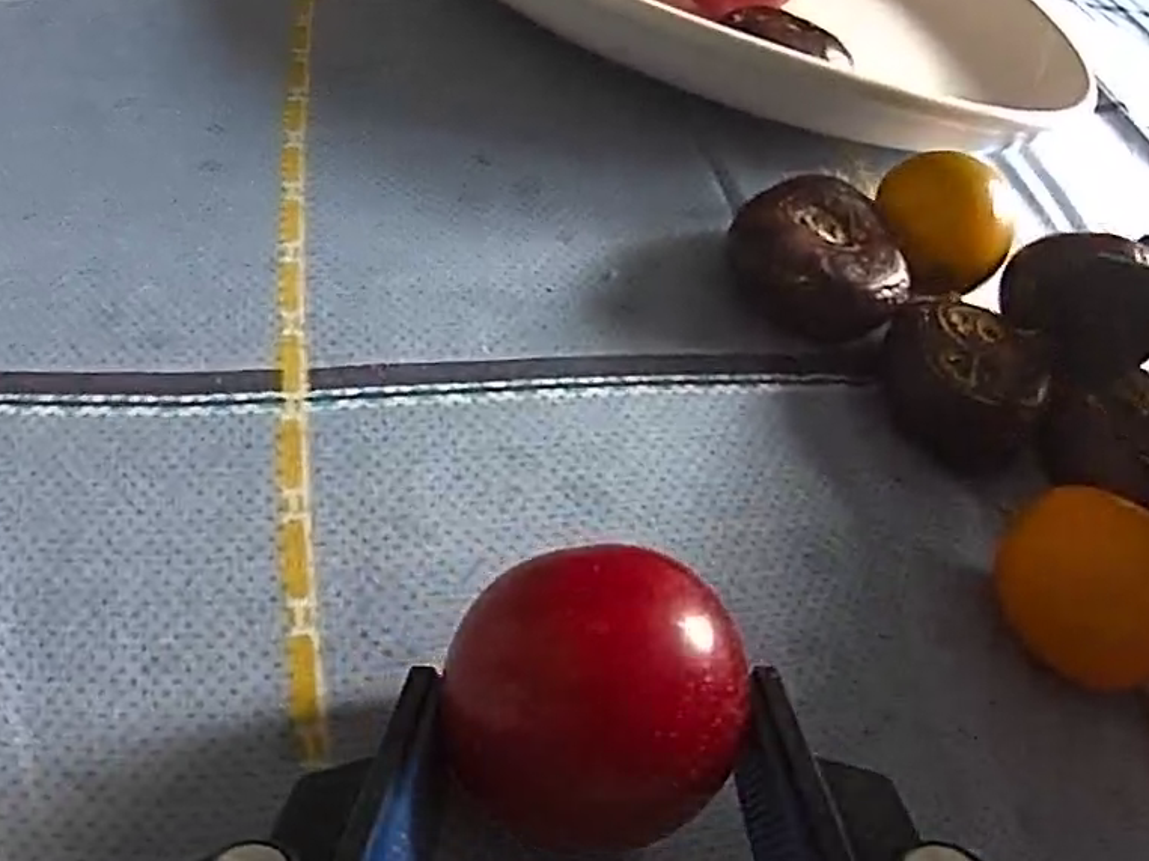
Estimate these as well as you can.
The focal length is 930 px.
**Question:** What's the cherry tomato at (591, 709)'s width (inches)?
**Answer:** About 1.4 in.

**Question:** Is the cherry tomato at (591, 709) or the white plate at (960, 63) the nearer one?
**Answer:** The cherry tomato.

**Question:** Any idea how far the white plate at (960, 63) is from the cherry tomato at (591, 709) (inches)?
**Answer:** About 12.6 in.

